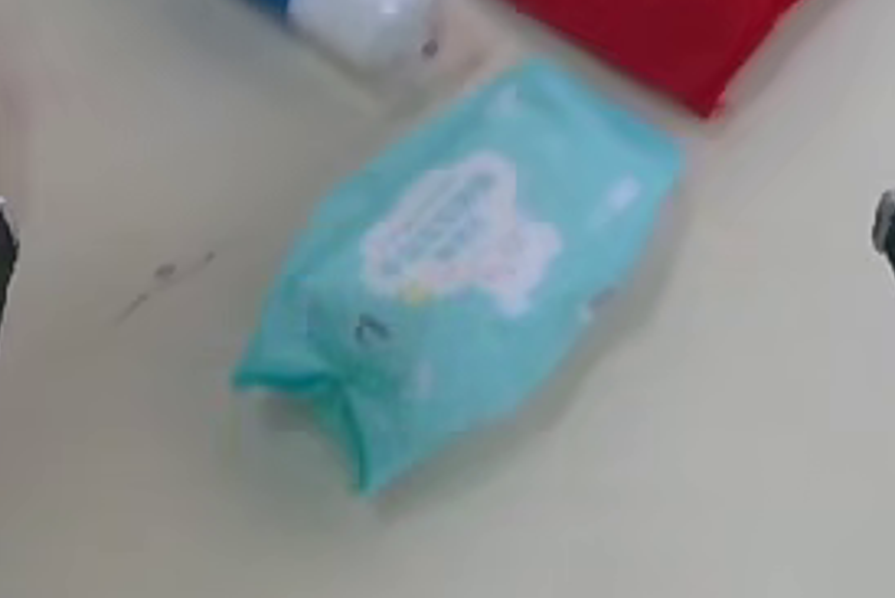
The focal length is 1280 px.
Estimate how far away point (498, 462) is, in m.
0.239
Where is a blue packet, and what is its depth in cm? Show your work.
Position in the image: (449, 276)
Edges: (350, 178), (568, 356)
Apparent span = sqrt((568 - 350)^2 + (356 - 178)^2) = 281 px
Physical span: about 5.2 cm
Depth = focal length * physical span / apparent span = 1280 * 5.2 / 281 = 23.7 cm
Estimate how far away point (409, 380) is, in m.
0.222
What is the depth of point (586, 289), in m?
0.238
